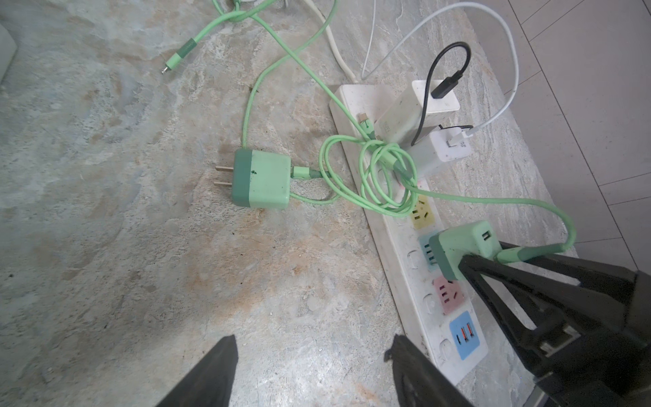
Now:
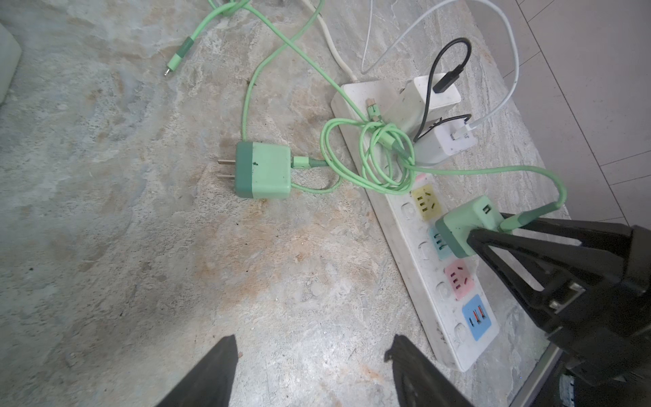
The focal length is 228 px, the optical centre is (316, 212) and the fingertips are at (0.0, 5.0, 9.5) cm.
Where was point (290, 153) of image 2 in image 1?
[290, 163]
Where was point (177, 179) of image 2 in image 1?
[172, 185]
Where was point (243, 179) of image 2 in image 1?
[240, 187]
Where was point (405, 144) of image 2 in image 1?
[407, 165]
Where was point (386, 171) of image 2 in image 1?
[385, 190]
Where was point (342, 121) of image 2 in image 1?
[343, 138]
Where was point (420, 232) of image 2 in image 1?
[411, 240]
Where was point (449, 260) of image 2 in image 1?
[439, 273]
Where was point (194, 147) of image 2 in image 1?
[192, 152]
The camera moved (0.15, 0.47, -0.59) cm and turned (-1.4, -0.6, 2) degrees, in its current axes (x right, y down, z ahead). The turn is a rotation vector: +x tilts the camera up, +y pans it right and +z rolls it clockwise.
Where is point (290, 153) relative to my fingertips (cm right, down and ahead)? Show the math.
Match in image 1: (290, 163)
Lens distortion: small
Corrected for the turn = (290, 163) rotated by (1.4, 0.6, -2) degrees = (290, 158)
Shift in y = 158 − 153 = 5 px, too small to triangulate
Depth by eye ≈ 19.3 cm
Right of the camera ≈ -2.2 cm
Down from the camera ≈ -4.7 cm
Offset = (right, down, depth) − fingertips = (-2.2, -4.7, 19.3) − (0.0, 5.0, 9.5) = (-2.2, -9.7, 9.8) cm
Between the fingers? no
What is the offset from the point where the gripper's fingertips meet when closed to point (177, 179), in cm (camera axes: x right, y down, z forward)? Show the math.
Match in image 1: (172, 185)
Lens distortion: small
Corrected for the turn = (172, 185) rotated by (1.4, 0.6, -2) degrees = (174, 185)
Shift in y = 185 − 179 = 6 px, too small to triangulate
Depth by eye ≈ 18.5 cm
Right of the camera ≈ -11.3 cm
Down from the camera ≈ -2.5 cm
Offset = (right, down, depth) − fingertips = (-11.3, -2.5, 18.5) − (0.0, 5.0, 9.5) = (-11.3, -7.5, 9.0) cm
Between the fingers? no
